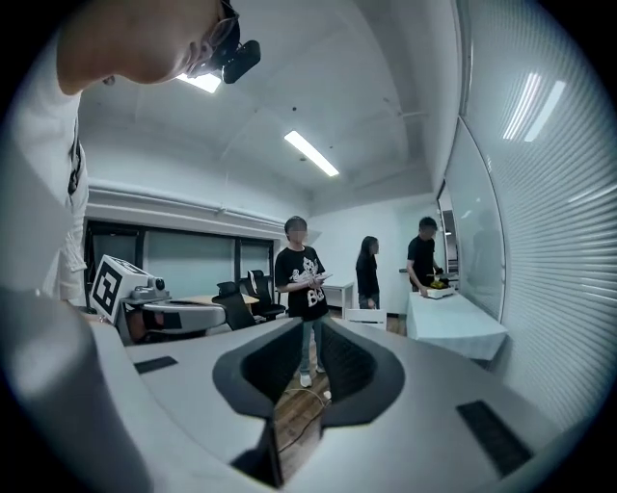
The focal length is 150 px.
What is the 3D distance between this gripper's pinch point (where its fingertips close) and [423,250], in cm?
206.1

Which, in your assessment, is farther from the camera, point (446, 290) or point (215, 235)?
point (215, 235)

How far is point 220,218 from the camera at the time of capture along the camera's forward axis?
2.211 metres

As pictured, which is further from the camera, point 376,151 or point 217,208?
point 376,151

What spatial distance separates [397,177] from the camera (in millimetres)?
2742

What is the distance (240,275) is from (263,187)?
76.58 inches

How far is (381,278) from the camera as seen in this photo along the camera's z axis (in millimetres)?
2812

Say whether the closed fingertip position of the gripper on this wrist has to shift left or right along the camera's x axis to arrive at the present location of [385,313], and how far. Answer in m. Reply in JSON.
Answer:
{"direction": "right", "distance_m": 0.604}

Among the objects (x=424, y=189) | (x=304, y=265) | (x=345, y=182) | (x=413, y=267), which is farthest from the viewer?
(x=345, y=182)

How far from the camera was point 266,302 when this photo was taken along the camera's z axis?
2718mm

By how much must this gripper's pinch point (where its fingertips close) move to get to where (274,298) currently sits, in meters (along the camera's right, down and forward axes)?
(-0.894, 1.067, 3.089)

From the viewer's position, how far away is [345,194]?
3502 mm

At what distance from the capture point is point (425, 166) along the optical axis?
236.5cm

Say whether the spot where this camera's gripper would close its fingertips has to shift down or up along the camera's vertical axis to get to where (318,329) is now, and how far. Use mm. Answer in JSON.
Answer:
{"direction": "down", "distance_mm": 687}

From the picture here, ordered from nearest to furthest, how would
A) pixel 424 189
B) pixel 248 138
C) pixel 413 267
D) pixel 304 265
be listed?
pixel 304 265
pixel 413 267
pixel 248 138
pixel 424 189

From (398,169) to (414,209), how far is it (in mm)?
996

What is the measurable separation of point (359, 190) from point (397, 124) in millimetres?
1695

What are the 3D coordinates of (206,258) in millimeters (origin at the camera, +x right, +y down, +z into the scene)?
(-1913, 163, 2272)

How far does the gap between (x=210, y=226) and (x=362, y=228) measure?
3.009m

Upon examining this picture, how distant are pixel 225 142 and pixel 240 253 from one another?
2.140 m

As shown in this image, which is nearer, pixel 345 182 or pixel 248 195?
pixel 248 195

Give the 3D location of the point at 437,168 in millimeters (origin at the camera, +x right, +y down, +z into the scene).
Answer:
(1933, -1277, 1692)

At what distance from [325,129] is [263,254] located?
2.830 metres

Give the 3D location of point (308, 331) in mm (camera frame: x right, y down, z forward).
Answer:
(-48, 727, 1185)

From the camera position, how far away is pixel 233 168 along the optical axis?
2.369 meters

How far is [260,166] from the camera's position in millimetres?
2835

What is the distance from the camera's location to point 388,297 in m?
2.695
